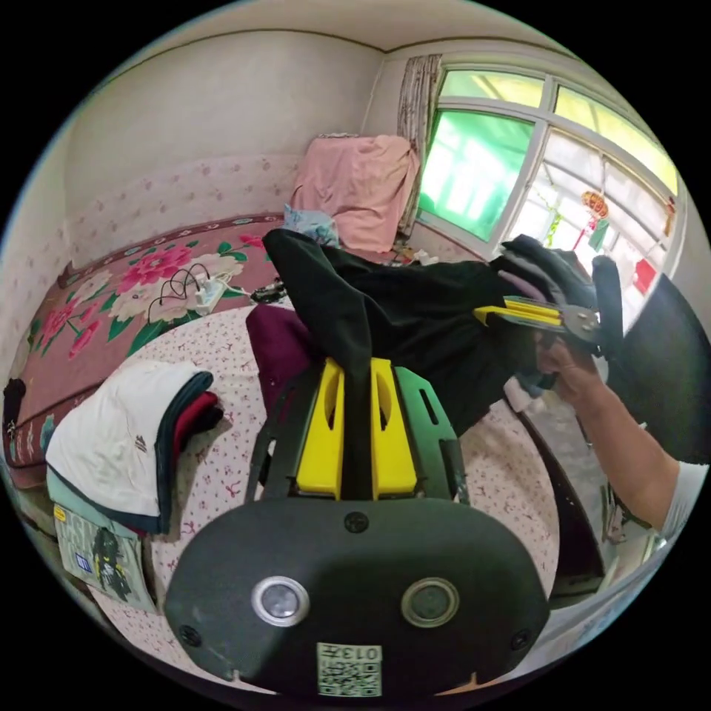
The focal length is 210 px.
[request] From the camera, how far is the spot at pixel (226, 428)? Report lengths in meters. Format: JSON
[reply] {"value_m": 0.436}
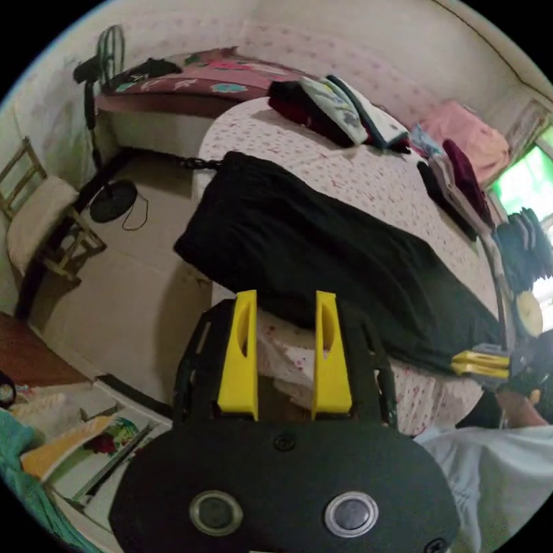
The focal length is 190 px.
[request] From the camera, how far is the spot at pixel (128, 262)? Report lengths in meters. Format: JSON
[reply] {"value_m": 1.065}
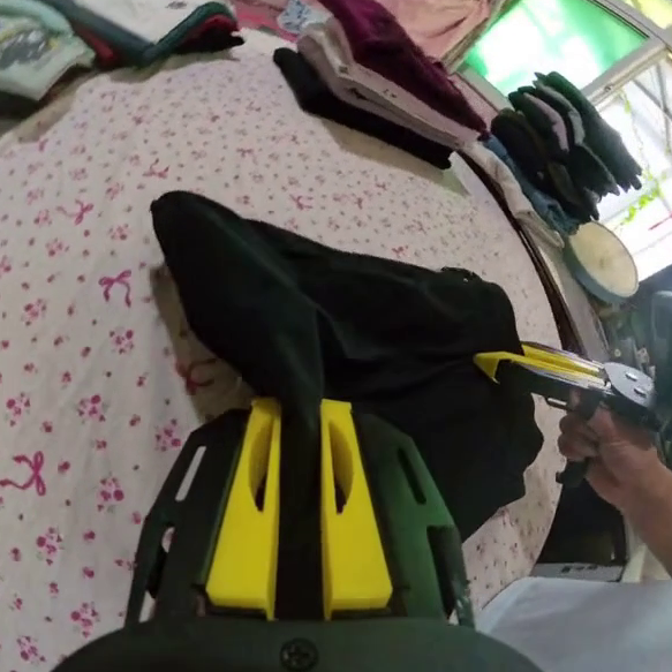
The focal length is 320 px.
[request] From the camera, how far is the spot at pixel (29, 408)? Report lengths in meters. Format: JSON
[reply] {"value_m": 0.154}
